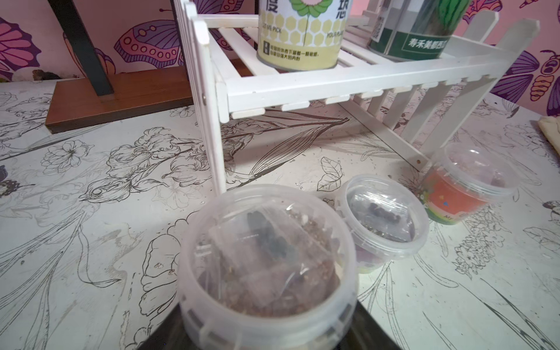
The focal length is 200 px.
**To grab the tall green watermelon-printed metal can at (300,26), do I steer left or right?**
right

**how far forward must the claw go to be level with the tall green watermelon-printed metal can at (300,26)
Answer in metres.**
0.103 metres

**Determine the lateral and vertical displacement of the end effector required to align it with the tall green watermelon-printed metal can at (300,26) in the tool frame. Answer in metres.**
0.021 metres right and 0.111 metres up

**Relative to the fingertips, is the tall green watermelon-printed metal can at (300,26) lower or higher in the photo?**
higher

